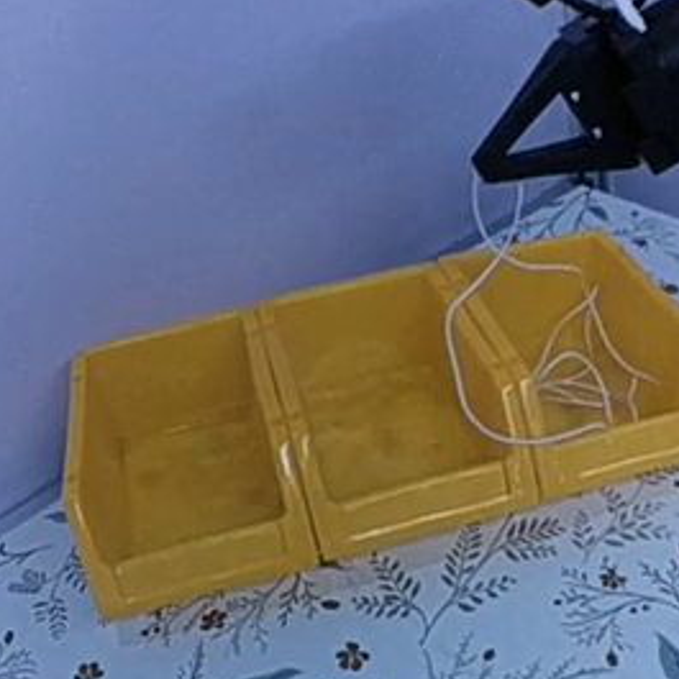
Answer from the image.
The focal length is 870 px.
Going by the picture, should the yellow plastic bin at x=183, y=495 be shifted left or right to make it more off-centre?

left

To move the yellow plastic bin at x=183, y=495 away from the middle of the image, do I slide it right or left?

left

